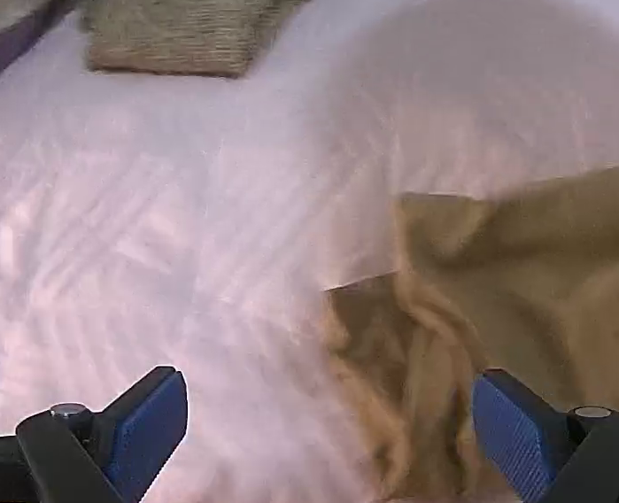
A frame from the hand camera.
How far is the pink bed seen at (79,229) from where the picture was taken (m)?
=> 0.480 meters.
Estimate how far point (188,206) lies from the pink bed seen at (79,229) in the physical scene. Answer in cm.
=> 8.6 centimeters.
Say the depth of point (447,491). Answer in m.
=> 0.312 meters.
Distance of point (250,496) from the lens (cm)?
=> 34.5 centimeters.
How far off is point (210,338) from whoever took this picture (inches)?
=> 16.2 inches.
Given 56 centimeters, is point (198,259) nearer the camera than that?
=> Yes.
